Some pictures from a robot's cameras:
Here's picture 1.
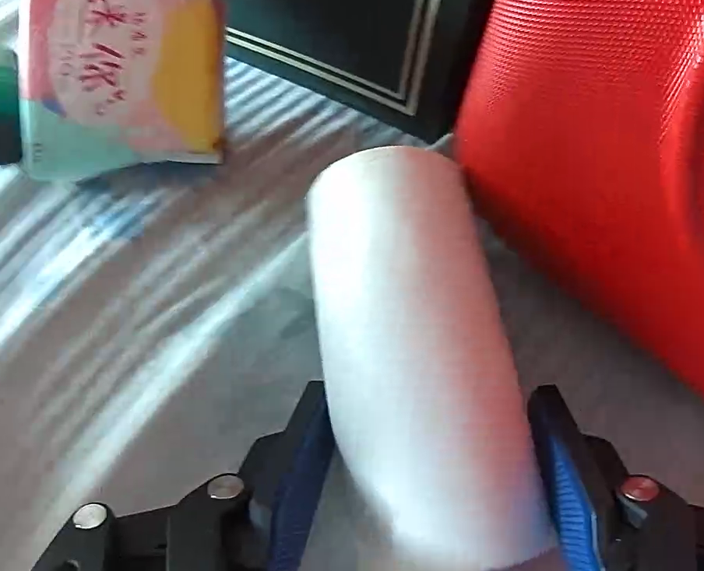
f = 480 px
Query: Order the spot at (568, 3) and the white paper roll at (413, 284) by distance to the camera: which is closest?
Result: the spot at (568, 3)
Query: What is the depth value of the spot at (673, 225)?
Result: ~0.075 meters
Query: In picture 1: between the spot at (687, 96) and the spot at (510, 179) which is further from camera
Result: the spot at (510, 179)
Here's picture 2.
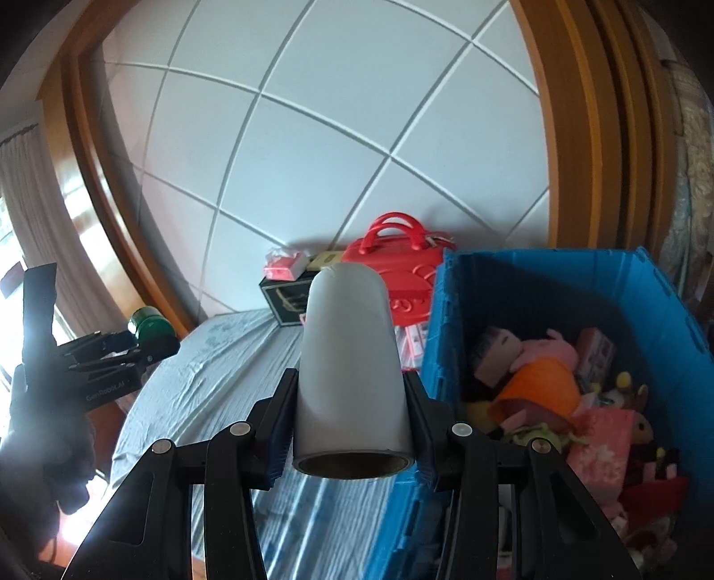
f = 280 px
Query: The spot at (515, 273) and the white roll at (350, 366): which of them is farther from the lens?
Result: the spot at (515, 273)
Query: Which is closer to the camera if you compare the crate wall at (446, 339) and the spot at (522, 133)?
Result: the crate wall at (446, 339)
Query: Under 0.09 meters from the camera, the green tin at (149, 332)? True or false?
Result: false
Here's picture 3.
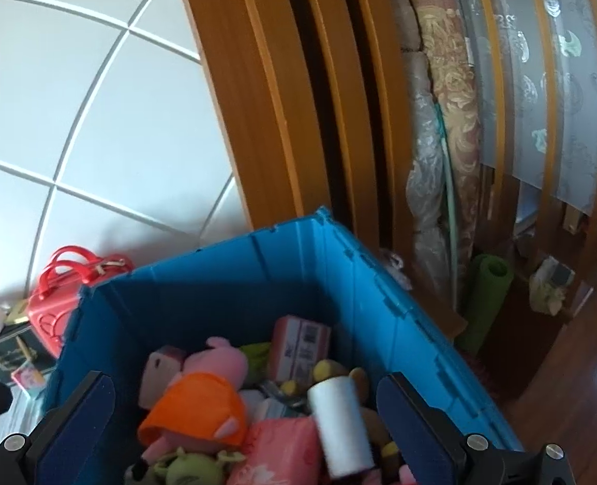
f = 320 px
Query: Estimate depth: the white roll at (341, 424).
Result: ~0.272 meters
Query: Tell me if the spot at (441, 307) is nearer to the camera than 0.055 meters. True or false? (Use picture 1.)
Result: false
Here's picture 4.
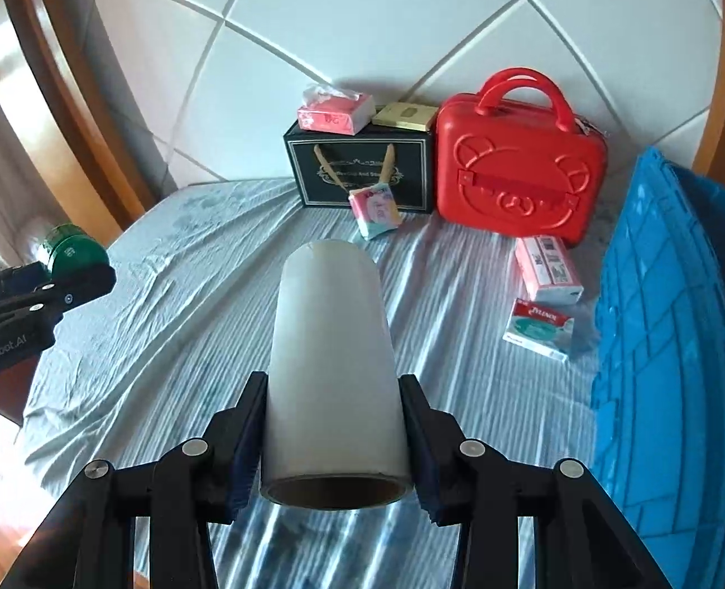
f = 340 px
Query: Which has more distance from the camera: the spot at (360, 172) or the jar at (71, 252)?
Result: the spot at (360, 172)
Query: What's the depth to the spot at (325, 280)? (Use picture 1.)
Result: ~0.118 meters
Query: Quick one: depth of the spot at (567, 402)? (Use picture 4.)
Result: ~0.409 meters
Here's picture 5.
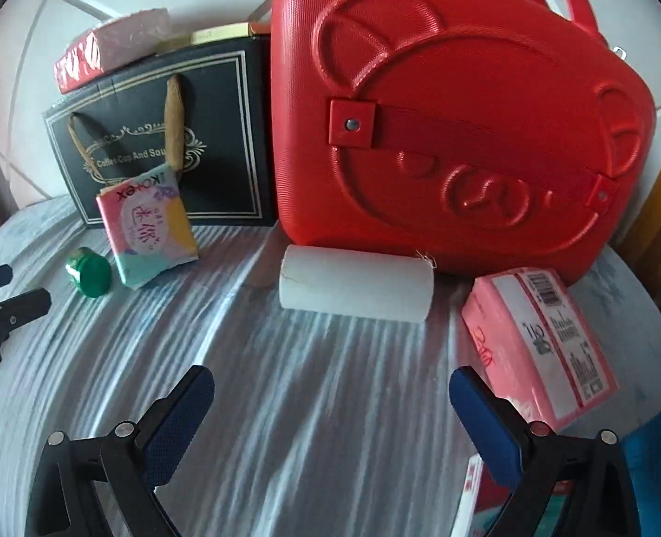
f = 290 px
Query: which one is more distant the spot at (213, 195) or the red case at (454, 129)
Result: the spot at (213, 195)
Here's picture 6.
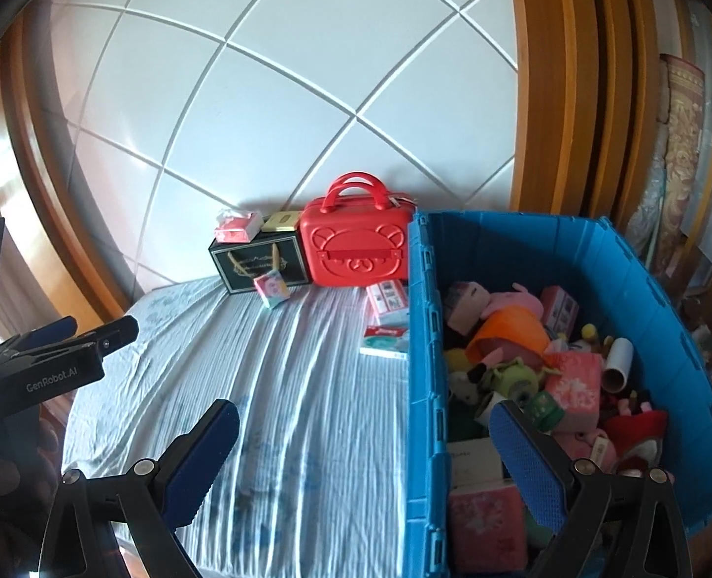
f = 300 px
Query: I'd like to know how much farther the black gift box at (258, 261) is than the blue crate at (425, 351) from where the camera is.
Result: ~0.536 meters
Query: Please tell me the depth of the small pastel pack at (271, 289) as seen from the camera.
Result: ~0.816 meters
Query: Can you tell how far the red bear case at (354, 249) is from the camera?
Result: ~0.743 meters
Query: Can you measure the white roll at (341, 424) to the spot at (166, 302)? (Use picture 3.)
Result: ~0.336 meters
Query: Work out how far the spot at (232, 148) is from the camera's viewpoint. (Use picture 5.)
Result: ~0.218 meters
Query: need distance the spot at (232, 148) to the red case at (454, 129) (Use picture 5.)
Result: ~0.174 meters
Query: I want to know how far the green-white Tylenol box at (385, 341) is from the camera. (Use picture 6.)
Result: ~0.674 meters
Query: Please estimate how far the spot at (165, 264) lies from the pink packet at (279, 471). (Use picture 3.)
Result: ~0.337 meters
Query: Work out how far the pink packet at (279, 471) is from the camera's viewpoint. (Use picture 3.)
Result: ~0.235 meters
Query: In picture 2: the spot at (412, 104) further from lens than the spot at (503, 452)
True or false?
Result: true
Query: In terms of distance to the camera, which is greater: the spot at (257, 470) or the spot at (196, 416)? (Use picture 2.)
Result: the spot at (196, 416)
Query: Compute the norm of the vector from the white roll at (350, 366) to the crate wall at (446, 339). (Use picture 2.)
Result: ~0.214 meters
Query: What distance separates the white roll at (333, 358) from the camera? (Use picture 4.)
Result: ~0.101 meters
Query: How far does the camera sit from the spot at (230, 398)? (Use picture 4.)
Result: ~0.476 meters
